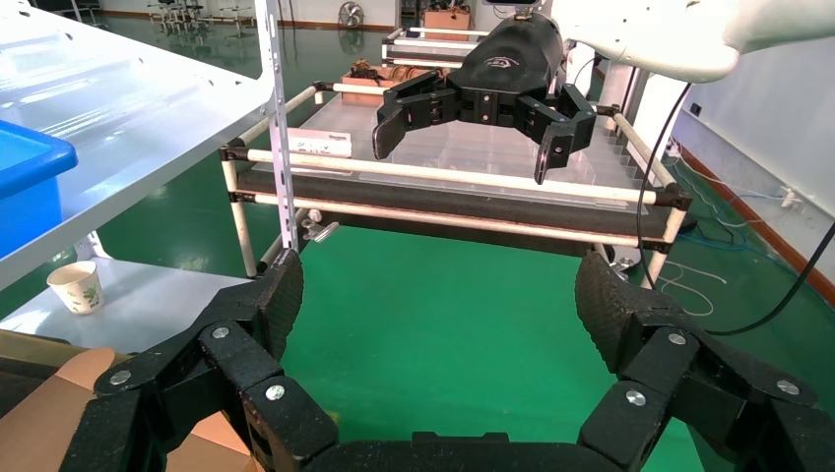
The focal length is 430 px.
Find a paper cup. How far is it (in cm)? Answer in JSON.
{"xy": [77, 286], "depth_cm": 76.5}
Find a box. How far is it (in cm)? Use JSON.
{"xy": [59, 413], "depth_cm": 41.5}
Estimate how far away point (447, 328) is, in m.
0.630
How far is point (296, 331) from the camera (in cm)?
61.0
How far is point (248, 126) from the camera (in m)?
0.574
